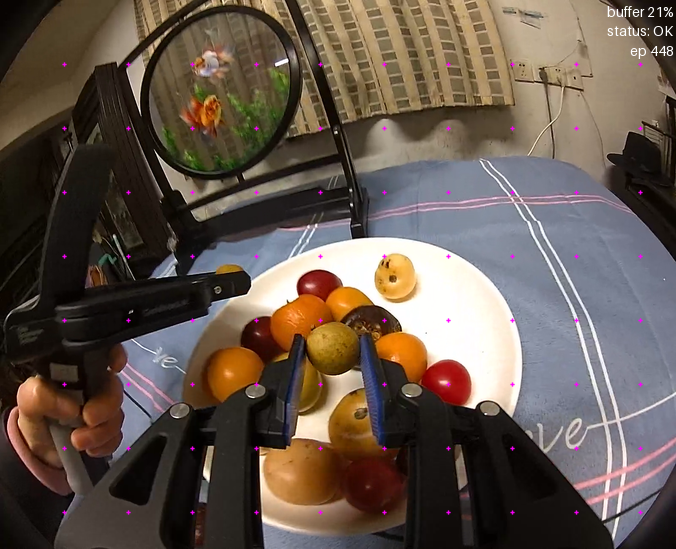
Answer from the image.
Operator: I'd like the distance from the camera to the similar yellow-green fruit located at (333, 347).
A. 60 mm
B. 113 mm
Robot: B. 113 mm
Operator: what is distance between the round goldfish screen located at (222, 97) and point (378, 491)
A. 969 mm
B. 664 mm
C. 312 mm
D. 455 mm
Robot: D. 455 mm
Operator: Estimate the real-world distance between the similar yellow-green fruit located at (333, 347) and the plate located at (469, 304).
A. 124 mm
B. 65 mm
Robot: A. 124 mm
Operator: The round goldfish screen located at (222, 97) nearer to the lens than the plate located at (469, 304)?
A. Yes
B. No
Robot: B. No
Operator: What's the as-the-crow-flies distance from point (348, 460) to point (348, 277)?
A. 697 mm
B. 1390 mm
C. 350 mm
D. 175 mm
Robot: D. 175 mm
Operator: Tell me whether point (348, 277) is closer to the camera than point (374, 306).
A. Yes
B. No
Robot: B. No
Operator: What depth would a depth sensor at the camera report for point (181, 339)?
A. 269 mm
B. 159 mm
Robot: A. 269 mm
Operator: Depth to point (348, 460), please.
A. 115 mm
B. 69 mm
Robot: A. 115 mm
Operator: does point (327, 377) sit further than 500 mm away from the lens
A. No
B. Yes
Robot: A. No
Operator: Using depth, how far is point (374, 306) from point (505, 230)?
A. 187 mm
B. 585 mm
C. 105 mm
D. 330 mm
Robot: A. 187 mm
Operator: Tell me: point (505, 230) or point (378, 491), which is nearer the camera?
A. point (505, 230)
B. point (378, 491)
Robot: B. point (378, 491)
